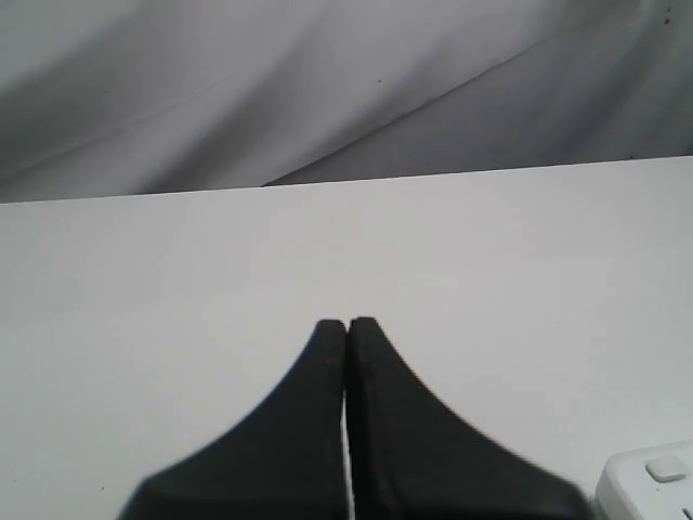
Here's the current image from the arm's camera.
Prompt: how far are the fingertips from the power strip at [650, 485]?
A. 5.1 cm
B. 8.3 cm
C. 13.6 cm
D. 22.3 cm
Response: D.

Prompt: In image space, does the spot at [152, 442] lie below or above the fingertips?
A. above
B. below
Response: B.

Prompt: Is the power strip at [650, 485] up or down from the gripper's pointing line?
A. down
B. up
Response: A.

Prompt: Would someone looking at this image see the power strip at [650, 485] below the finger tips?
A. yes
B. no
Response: A.

